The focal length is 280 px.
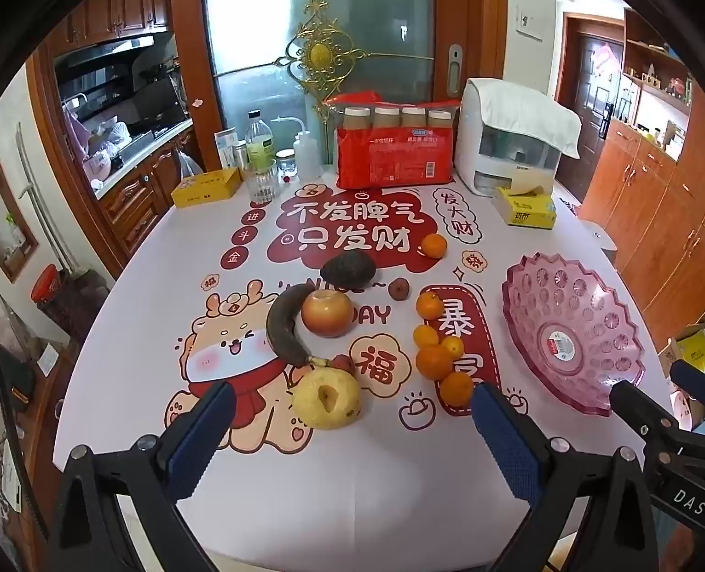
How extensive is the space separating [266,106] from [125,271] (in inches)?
22.42

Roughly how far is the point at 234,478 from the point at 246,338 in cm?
19.4

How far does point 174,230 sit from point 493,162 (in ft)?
2.509

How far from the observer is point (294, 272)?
0.463 m

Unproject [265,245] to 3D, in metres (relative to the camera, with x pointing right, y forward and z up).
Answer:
(-0.164, 0.516, 0.078)

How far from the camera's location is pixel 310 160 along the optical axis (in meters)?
0.661

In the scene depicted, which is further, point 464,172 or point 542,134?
point 464,172

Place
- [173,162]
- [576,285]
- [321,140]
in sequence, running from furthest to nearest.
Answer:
[173,162] → [321,140] → [576,285]

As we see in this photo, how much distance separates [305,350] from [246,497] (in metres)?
0.205

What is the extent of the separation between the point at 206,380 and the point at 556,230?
0.776 meters

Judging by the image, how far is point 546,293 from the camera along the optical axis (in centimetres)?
38.5

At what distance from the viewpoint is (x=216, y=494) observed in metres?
0.230

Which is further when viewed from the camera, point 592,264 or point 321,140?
point 321,140

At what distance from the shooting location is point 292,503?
0.758 ft

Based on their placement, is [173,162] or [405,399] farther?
[173,162]

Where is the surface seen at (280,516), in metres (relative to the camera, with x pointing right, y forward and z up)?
(-0.077, 0.220, -0.243)

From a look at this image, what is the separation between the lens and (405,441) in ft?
0.914

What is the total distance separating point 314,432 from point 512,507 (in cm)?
25.4

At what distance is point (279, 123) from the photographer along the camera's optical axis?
65.2 cm

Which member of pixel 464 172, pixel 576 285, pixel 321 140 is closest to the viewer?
pixel 576 285

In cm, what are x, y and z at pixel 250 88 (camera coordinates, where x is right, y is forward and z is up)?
(-28.1, 61.2, 55.9)

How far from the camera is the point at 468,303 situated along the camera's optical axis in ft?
1.345

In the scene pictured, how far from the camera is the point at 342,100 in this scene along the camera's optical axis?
1.685 feet
